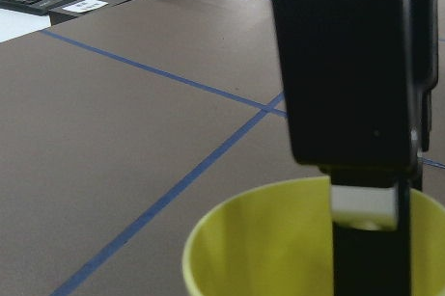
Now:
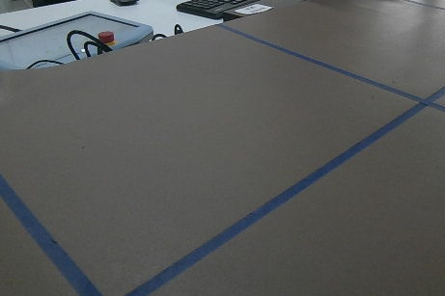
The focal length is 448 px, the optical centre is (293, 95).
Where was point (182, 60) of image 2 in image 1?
out of view
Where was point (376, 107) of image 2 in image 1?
[220, 119]
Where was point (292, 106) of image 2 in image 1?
[131, 127]
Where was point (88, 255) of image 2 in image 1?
out of view
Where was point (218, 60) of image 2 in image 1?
[42, 77]
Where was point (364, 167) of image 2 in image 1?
[207, 189]
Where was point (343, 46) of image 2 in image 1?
[185, 50]
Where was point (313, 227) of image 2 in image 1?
[154, 268]
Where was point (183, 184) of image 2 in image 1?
[2, 242]
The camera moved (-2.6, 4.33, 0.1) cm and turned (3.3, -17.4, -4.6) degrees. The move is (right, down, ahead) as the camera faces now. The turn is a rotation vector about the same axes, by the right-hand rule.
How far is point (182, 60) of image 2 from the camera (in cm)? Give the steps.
Same point in image 1: out of view, so can't triangulate
Estimated depth ≈ 62.9 cm
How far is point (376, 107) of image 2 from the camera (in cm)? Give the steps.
Same point in image 1: (220, 119)
Lens distortion: small
Corrected for the turn = (220, 119) rotated by (-3.3, 17.4, 4.6) degrees = (354, 145)
Parallax in y = 145 - 107 = 38 px
Pixels from centre = 145 - 95 = 50 px
Depth = (focal length · move down - pixels from centre · move ahead) / parallax = (448 · 4.33 - 50 · 0.1) / 38 = (1939.84 - 5) / 38 = 1934.84 / 38 = 50.9 cm
